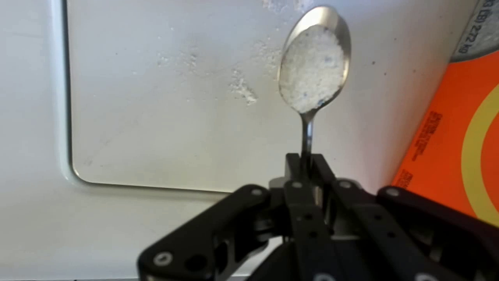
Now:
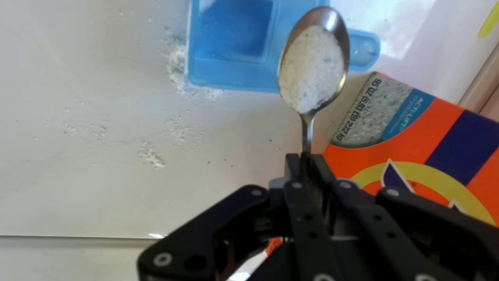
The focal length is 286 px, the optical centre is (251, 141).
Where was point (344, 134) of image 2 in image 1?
[471, 43]
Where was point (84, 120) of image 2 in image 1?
[175, 48]
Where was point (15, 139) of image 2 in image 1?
[116, 73]
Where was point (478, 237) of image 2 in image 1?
on the gripper
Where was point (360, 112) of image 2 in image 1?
[491, 8]
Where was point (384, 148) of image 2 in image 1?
out of view
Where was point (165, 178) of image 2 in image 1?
[258, 116]
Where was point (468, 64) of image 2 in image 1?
out of view
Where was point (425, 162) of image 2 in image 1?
out of view
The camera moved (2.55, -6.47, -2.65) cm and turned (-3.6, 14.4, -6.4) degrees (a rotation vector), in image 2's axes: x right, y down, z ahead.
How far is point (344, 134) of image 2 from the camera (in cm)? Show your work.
Match in image 1: (471, 43)
Lens distortion: small
With the camera's turn undone = (471, 43) rotated by (3.6, -14.4, 6.4) degrees = (385, 57)
Disparity in y = 57 - 134 = -77 px
Pixels from centre = 57 - 141 = -84 px
Depth = (focal length * move down - pixels from centre * move ahead) / disparity = (286 * (-6.47) - (-84) * (-2.65)) / (-77) = (-1850.42 - 222.6) / (-77) = -2073.02 / (-77) = 26.9 cm
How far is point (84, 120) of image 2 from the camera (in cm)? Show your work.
Match in image 1: (175, 48)
Lens distortion: small
With the camera's turn undone = (175, 48) rotated by (3.6, -14.4, 6.4) degrees = (102, 3)
Disparity in y = 3 - 120 = -117 px
Pixels from centre = 3 - 141 = -138 px
Depth = (focal length * move down - pixels from centre * move ahead) / disparity = (286 * (-6.47) - (-138) * (-2.65)) / (-117) = (-1850.42 - 365.7) / (-117) = -2216.12 / (-117) = 18.9 cm
